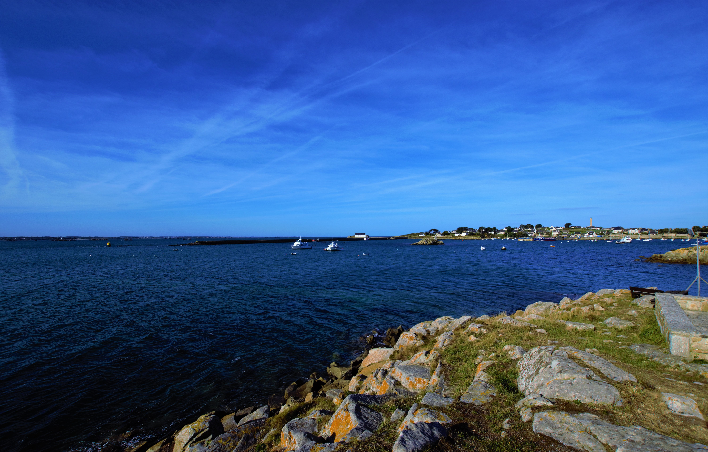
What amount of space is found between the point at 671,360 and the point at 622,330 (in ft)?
14.1

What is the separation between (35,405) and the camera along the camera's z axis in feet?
39.8

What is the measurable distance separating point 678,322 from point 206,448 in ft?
45.9

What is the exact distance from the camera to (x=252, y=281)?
132 feet

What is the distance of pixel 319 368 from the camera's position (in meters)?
15.6

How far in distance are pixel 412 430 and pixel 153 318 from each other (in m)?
23.9

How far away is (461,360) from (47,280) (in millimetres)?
53994

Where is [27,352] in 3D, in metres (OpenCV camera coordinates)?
(-17.78, 6.86, 16.78)

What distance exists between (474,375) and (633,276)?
155 ft

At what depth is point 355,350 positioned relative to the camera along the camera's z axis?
58.9 ft

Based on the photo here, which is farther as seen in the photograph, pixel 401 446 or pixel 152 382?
pixel 152 382

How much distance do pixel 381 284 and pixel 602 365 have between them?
30.8m

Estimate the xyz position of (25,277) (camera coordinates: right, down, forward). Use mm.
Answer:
(-46547, 7246, 43719)

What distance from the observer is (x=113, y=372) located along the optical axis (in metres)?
14.8

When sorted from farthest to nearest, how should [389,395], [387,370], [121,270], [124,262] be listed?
[124,262] → [121,270] → [387,370] → [389,395]

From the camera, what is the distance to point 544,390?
670 cm

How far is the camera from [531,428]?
223 inches

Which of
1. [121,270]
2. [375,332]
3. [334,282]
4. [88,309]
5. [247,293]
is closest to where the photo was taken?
[375,332]

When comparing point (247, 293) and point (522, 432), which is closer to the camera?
point (522, 432)

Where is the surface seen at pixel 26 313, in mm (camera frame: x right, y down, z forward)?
(-25416, 6819, 23922)

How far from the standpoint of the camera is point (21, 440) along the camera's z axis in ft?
33.9

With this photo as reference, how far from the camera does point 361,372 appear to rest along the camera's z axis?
1360cm

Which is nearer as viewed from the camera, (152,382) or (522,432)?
(522,432)
